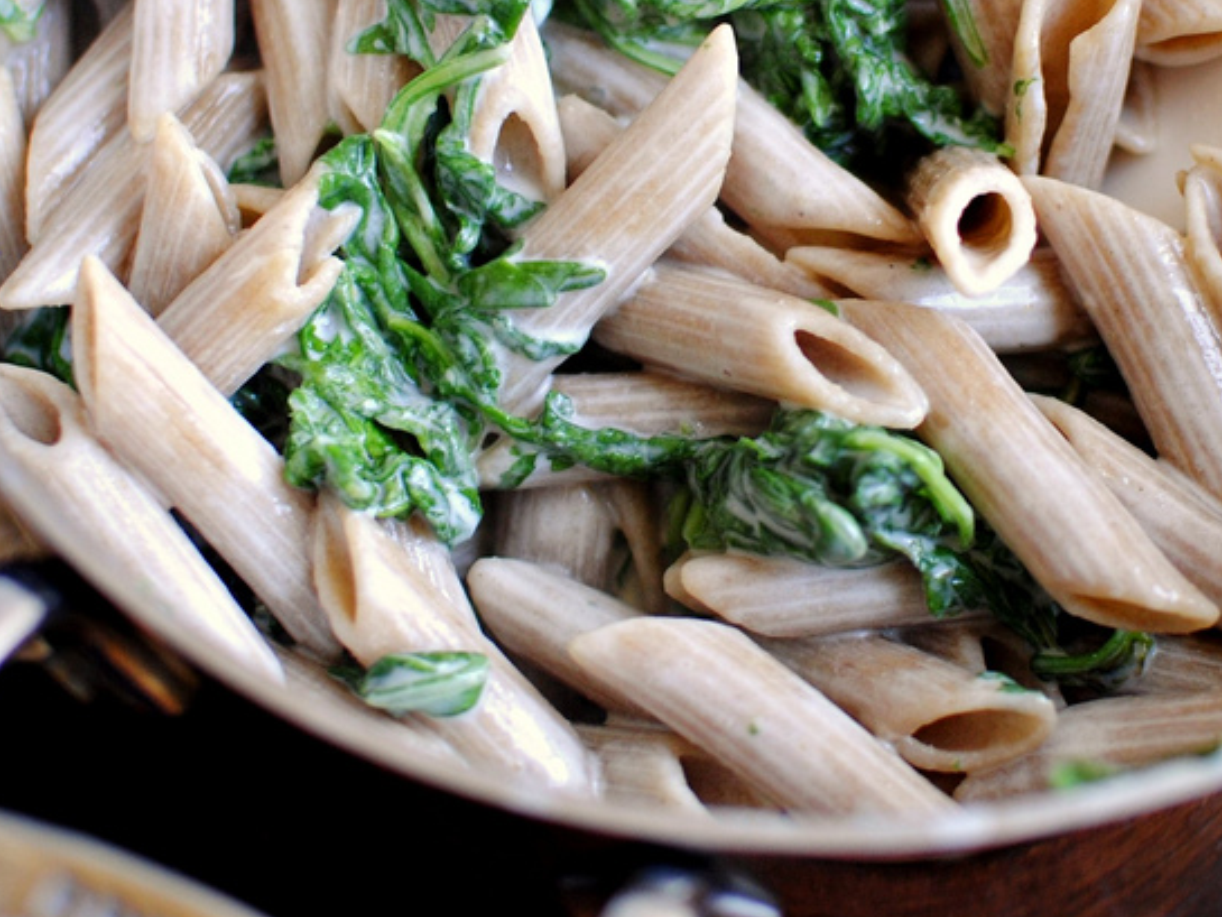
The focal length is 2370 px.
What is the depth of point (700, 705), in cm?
23.8
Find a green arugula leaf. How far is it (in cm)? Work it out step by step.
Pixel: (420, 682)
Edge pixels: (332, 675), (487, 680)
Size in the image = sqrt((487 - 332)**2 + (680 - 675)**2) = 155 px
Actual size ~ 1.5 cm
Depth = focal length * actual size / size in the image = 2370 * 1.5 / 155 = 22.9 cm
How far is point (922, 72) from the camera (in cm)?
28.1
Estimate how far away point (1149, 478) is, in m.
0.25
